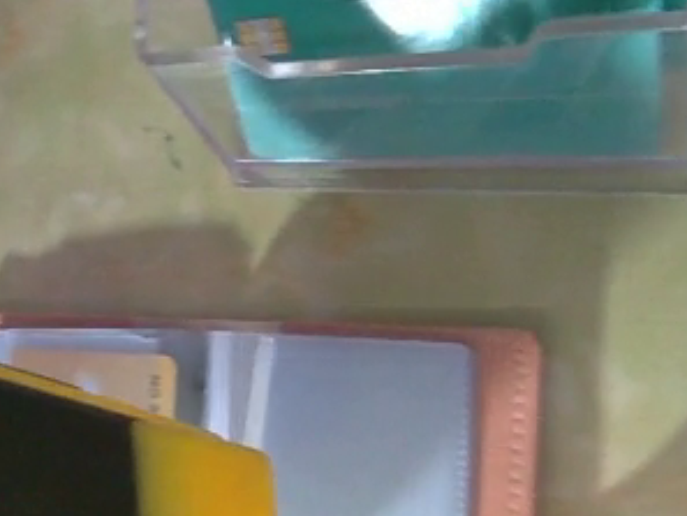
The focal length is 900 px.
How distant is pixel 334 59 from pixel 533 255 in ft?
0.187

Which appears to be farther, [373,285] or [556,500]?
[373,285]

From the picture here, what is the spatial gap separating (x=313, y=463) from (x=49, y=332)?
83mm

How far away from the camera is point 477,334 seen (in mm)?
188

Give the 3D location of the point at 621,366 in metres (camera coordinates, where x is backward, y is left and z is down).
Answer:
(-0.183, -0.053, 0.021)

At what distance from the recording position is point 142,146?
23.5 cm

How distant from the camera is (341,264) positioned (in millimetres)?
209

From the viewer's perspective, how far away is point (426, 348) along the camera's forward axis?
18.7 centimetres

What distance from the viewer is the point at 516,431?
0.182 meters

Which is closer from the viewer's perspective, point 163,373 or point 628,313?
point 628,313

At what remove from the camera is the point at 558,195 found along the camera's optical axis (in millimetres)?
192

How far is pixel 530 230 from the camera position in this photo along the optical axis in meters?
0.193

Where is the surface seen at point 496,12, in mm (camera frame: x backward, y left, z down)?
(-170, -27, -44)

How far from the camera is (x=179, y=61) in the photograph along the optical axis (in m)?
0.221

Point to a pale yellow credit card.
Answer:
(105,378)

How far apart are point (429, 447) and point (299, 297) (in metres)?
0.049

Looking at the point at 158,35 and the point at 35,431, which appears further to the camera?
the point at 158,35

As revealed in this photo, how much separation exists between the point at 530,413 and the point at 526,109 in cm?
5.9
